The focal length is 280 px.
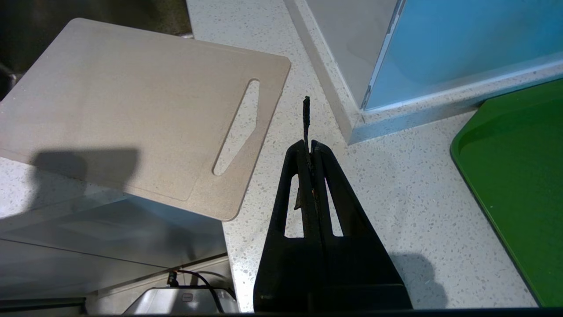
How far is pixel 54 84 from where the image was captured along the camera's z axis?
40.5 cm

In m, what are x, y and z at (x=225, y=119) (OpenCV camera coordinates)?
(-0.074, -0.052, 0.365)

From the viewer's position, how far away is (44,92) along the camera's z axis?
399mm

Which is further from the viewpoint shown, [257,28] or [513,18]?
[257,28]

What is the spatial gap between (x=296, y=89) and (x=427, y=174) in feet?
0.63

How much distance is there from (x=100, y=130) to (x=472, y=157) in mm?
465

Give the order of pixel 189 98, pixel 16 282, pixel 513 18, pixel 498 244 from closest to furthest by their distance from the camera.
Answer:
pixel 513 18 → pixel 498 244 → pixel 189 98 → pixel 16 282

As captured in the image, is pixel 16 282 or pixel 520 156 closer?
pixel 520 156

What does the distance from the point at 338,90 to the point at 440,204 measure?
0.556 feet

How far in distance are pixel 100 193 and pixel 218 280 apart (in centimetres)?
79.8

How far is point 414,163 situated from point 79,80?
46.9 centimetres

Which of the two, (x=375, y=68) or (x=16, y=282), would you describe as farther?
(x=16, y=282)

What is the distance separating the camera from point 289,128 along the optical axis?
0.35 metres

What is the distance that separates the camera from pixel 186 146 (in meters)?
0.35

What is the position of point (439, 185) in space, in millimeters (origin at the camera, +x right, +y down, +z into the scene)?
(178, 29, 323)

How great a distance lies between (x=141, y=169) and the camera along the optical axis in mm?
341

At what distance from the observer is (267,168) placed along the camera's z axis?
33.4cm

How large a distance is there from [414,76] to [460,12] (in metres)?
0.07

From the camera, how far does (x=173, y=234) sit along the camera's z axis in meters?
0.62

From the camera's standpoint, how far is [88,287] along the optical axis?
90.7 centimetres

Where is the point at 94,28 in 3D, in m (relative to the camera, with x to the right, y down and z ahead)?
(-0.303, -0.211, 0.452)

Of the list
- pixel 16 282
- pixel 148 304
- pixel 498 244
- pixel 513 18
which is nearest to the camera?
pixel 513 18

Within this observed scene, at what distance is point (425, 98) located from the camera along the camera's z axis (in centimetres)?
32.1
